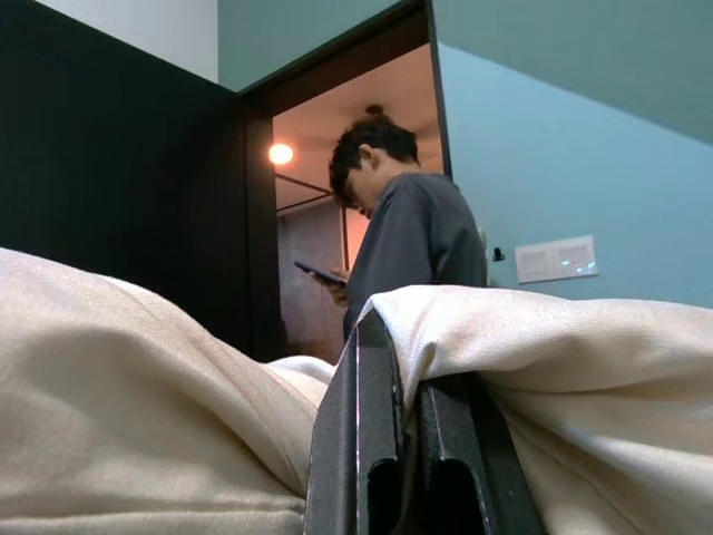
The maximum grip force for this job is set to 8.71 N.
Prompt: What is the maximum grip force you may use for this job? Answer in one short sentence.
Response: The maximum grip force is 8.71 N.

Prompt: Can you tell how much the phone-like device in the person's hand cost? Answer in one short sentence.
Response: No, I can't tell its price from this photo.

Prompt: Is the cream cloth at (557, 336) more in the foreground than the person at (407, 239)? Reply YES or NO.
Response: YES.

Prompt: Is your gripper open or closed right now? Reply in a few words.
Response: Mostly closed, pinching fabric

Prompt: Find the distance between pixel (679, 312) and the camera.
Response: It's roughly 82 millimetres from the lens.

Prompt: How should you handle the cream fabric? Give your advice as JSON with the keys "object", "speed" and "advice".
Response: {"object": "cream fabric", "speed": "slow", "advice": "Move it gently and avoid snagging or pulling it hard."}

